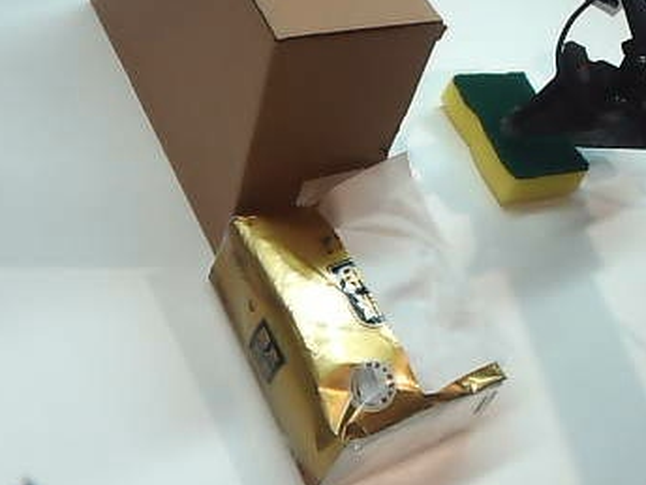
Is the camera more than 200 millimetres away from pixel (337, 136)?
yes
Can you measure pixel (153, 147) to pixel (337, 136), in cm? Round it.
Roughly 15 centimetres in a straight line.
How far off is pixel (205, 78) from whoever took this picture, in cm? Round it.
45 centimetres or so.
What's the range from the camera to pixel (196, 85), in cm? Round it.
Maybe 46 centimetres.
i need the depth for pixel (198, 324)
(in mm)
I'd say 473 millimetres.
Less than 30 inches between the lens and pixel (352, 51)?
yes
